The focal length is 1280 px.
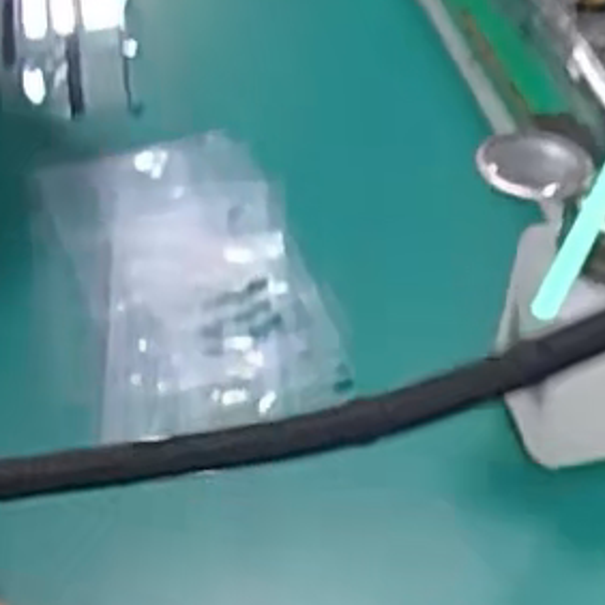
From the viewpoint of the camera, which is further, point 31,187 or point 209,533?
point 31,187

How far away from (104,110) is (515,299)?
0.26 meters

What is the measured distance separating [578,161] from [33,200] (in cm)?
25.6

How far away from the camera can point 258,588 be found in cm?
44.6

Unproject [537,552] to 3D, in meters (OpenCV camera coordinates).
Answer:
(0.077, 0.083, 0.433)

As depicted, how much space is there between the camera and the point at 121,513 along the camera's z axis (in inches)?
18.21

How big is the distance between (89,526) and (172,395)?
0.06 meters

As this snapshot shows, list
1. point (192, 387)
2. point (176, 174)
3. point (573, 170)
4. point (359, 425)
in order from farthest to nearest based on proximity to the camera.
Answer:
point (176, 174) > point (192, 387) > point (573, 170) > point (359, 425)

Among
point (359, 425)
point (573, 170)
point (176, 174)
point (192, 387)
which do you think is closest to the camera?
point (359, 425)

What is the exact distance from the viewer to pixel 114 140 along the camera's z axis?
0.59 m

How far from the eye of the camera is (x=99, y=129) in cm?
60.2

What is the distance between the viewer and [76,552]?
0.46m

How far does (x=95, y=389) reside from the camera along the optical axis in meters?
0.49

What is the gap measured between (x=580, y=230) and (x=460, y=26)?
0.935 ft

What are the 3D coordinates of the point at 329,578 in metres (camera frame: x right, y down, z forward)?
(0.009, 0.095, 0.445)

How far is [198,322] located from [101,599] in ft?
0.38

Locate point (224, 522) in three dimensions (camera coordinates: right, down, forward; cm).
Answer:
(-2.8, 7.8, 45.7)

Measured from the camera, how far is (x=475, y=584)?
16.99 inches

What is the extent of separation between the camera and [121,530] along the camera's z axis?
1.506 feet

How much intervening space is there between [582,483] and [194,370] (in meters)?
0.15

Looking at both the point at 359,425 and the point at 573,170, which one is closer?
the point at 359,425

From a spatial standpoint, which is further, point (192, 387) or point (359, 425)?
point (192, 387)

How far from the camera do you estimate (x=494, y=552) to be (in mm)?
435
